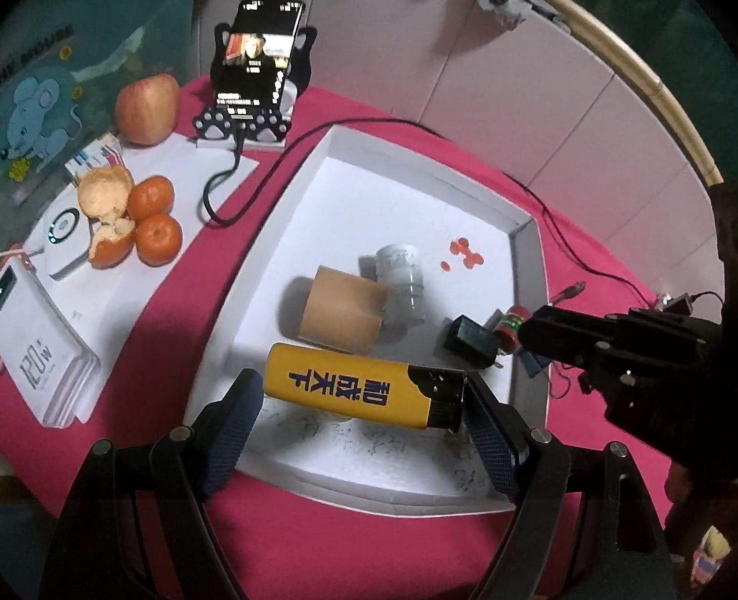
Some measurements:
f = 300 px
What distance is there between the spot at <419, 544> and the black charger at <470, 342>?
172 mm
distance from camera to the yellow lighter at <363, 393>?
106 mm
Which of these two is further from the camera: the white bottle at <402, 283>, the white tray at <528, 293>?
The white tray
How far is the spot at <498, 395> from me, looking through this camera?
242 mm
Pick the nearer of the black charger at <470, 342> and the spot at <480, 321>.
The black charger at <470, 342>
Please tell me the depth of the brown tape roll at <341, 315> as seen from the camera.
182 mm
What distance separates the spot at <451, 208> from the camera?
321 mm
Is the spot at <419, 544> less than 320 mm from the camera?
Yes
